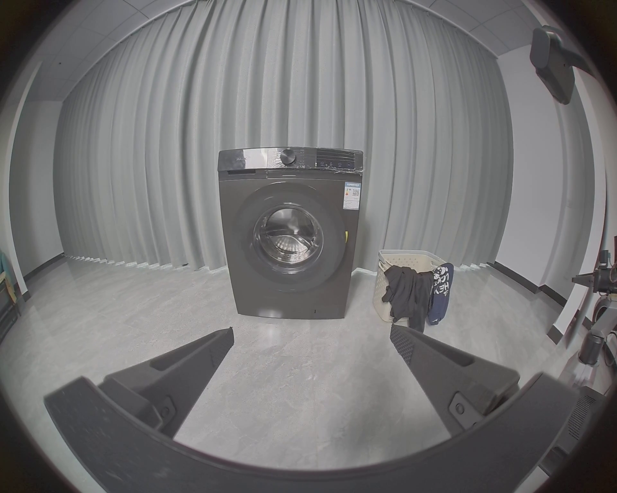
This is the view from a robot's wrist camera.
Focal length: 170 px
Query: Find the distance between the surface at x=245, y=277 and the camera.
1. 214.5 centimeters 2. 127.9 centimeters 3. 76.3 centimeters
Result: 3
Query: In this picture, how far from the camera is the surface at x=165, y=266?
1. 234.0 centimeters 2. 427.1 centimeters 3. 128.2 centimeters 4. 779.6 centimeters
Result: 3
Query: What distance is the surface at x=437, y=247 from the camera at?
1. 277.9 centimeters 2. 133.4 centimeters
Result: 2
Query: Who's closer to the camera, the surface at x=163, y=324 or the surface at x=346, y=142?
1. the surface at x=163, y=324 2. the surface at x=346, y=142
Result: 1
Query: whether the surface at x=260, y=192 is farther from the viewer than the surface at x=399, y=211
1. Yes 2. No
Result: 2
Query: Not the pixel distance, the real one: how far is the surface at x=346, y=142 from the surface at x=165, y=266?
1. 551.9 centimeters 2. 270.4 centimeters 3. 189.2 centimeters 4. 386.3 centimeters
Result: 3
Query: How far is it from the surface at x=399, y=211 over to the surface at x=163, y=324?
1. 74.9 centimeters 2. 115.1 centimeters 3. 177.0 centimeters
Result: 3
